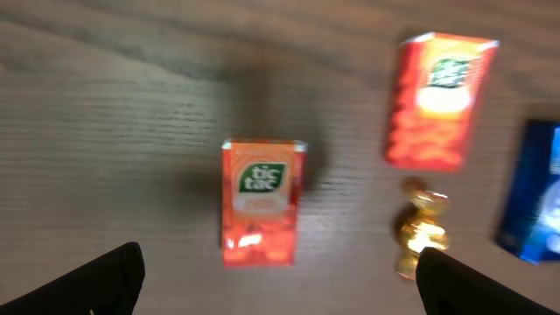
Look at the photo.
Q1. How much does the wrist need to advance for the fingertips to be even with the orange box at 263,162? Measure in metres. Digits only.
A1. 0.048

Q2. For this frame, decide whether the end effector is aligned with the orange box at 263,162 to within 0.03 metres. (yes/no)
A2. yes

